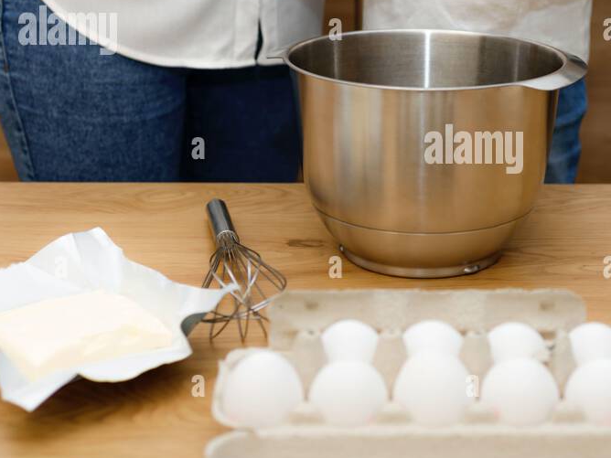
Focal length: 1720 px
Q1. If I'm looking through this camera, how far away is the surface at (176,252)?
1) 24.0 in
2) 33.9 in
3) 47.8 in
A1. 3)

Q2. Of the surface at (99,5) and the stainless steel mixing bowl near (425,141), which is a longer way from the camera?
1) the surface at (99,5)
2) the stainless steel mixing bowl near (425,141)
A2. 1)

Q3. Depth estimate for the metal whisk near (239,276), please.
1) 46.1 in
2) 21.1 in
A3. 1)

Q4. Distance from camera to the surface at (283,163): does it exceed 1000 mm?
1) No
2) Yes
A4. 2)

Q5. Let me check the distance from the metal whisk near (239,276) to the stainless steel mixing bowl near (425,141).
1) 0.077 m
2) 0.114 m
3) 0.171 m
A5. 3)

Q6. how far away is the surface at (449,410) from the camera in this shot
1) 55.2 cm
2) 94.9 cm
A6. 2)

